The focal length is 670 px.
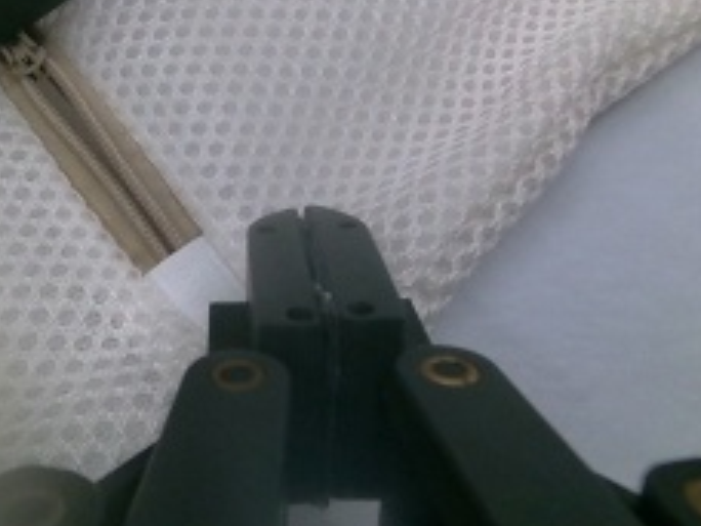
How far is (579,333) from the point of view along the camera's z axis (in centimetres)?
12.3

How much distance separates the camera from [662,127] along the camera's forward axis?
144 mm

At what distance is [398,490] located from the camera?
7.2cm

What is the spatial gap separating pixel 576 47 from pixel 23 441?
11.4 centimetres

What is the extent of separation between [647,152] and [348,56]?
0.06m

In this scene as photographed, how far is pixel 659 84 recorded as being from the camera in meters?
0.15

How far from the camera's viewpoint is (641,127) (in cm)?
14.3

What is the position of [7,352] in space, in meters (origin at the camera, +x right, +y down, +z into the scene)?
(-0.045, 0.012, 0.084)

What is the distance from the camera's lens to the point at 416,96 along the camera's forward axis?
118 mm

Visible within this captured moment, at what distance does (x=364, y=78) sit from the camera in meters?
0.12

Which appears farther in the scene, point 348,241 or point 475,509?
point 348,241

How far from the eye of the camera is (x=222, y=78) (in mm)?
108

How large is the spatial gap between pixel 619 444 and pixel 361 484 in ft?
0.18

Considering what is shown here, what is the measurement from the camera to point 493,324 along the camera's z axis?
0.397ft

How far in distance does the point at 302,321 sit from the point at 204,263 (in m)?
0.03

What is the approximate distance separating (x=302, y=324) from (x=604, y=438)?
65 mm

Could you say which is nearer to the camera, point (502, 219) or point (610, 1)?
point (502, 219)

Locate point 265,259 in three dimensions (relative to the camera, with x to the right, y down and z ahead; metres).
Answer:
(-0.011, 0.000, 0.086)

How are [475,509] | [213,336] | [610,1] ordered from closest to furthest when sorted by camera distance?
[475,509] → [213,336] → [610,1]

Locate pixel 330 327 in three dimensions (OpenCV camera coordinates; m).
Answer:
(-0.002, 0.007, 0.075)

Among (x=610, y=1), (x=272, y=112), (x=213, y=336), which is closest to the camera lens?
(x=213, y=336)

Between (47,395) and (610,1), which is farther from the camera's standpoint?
(610,1)

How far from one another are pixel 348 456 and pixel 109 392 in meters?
0.03
